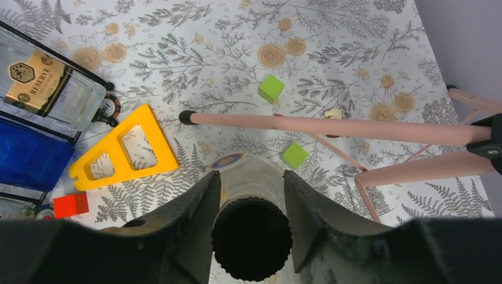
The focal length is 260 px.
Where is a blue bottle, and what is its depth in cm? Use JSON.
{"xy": [35, 155], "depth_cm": 28.1}
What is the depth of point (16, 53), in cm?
24.9
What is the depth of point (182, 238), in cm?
7.6
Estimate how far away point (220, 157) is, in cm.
34.4
